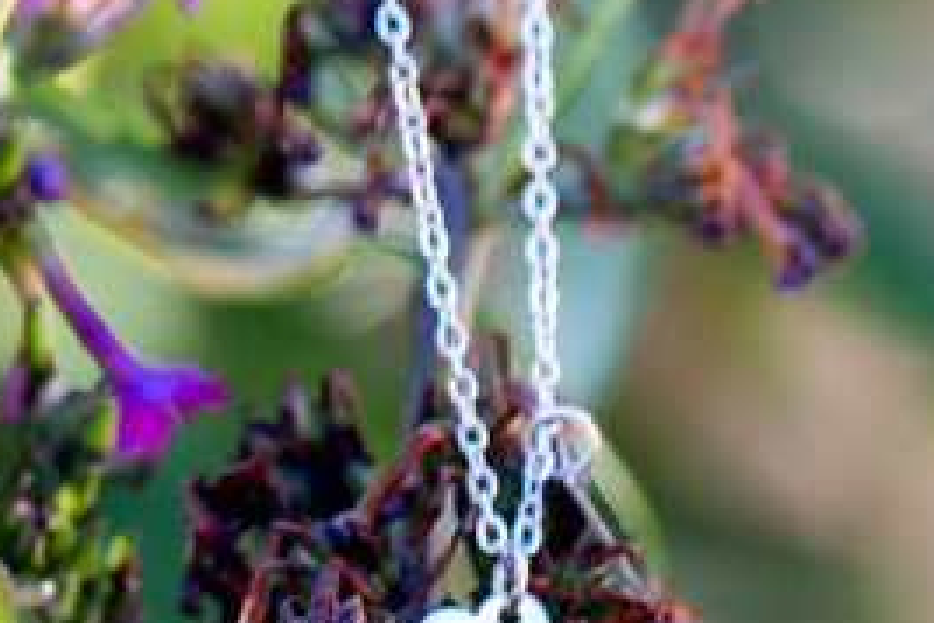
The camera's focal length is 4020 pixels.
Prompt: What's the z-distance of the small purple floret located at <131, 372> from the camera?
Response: 20.1 cm.

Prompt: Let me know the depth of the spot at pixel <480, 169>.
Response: 19.9 cm.

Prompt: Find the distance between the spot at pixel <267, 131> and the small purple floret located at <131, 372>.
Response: 1.4 cm.

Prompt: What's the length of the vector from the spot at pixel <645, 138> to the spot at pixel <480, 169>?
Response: 1.0 cm.

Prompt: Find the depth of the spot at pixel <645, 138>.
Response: 20.3 cm.

